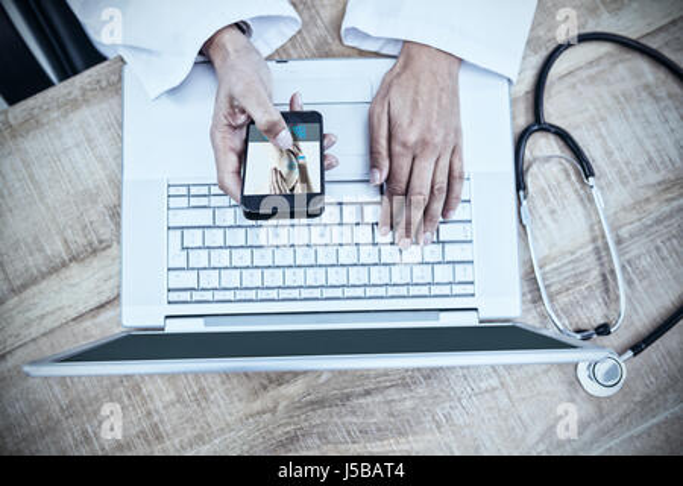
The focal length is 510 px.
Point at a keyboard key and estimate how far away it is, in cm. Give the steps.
Pixel: (190, 217)
Edges: (169, 219), (213, 216)
Span in pixels = √((213 - 169)² + (219 - 216)²) = 44 px
True span ≈ 3.9 cm
Distance = focal length × true span / span in pixels = 510 × 3.9 / 44 = 45.2 cm
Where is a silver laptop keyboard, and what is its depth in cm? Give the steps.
Pixel: (307, 254)
Edges: (170, 245), (471, 263)
Span in pixels = √((471 - 170)² + (263 - 245)²) = 302 px
True span ≈ 26.0 cm
Distance = focal length × true span / span in pixels = 510 × 26.0 / 302 = 43.9 cm
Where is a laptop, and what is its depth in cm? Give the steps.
Pixel: (321, 258)
Edges: (125, 245), (516, 249)
Span in pixels = √((516 - 125)² + (249 - 245)²) = 391 px
True span ≈ 33.9 cm
Distance = focal length × true span / span in pixels = 510 × 33.9 / 391 = 44.2 cm
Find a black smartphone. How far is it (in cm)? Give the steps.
Pixel: (284, 170)
Edges: (263, 219), (308, 111)
Span in pixels = √((308 - 263)² + (219 - 111)²) = 117 px
True span ≈ 9.5 cm
Distance = focal length × true span / span in pixels = 510 × 9.5 / 117 = 41.4 cm
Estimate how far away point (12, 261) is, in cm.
48.0
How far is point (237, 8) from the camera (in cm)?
44.4
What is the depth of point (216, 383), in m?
0.468
